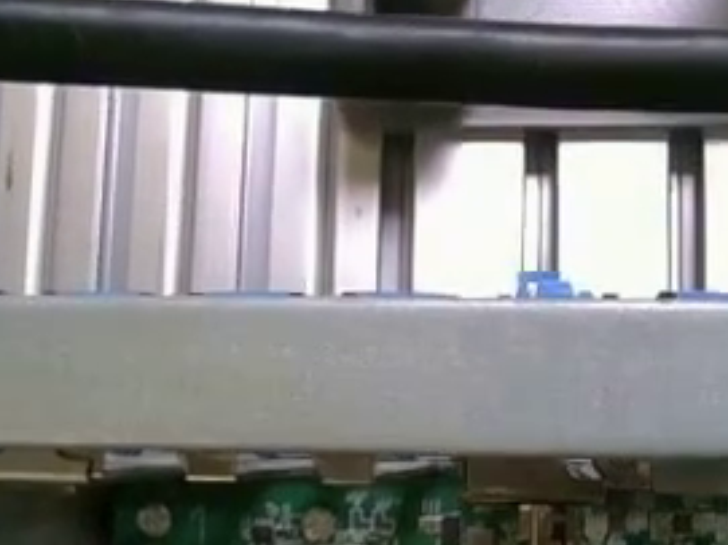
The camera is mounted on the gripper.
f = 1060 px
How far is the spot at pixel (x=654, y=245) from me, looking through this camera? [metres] 0.279 m.
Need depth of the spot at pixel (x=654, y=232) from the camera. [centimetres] 28.0 cm.
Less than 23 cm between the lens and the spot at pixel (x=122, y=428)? Yes.
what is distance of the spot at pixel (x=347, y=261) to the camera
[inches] 11.4 in.
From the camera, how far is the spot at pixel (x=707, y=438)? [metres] 0.105 m.
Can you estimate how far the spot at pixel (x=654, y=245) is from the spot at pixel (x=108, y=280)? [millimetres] 149 mm.
